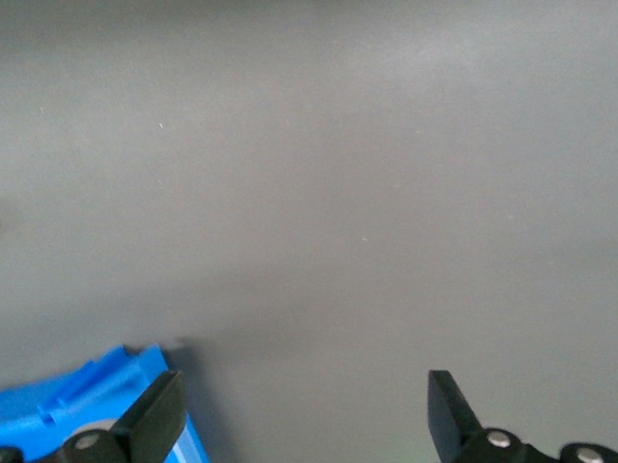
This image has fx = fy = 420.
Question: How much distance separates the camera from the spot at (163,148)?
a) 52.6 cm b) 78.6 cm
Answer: a

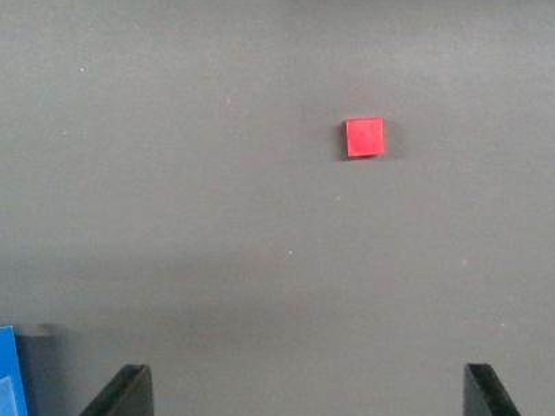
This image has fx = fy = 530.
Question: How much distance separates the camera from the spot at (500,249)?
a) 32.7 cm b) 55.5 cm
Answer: b

